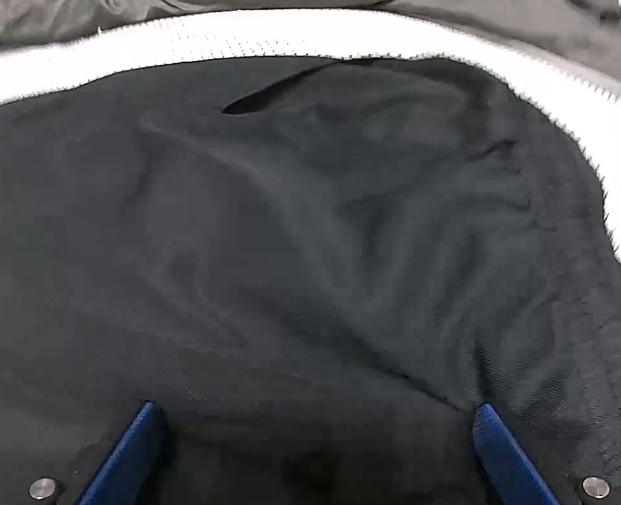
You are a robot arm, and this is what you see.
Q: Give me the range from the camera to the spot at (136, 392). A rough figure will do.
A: about 127 millimetres
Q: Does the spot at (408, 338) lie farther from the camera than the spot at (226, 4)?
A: nope
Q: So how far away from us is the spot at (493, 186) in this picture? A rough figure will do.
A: about 165 millimetres
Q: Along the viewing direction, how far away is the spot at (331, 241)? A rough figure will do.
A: about 157 millimetres
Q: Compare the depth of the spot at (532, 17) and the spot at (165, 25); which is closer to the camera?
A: the spot at (532, 17)
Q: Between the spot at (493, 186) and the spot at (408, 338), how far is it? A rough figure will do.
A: about 83 millimetres
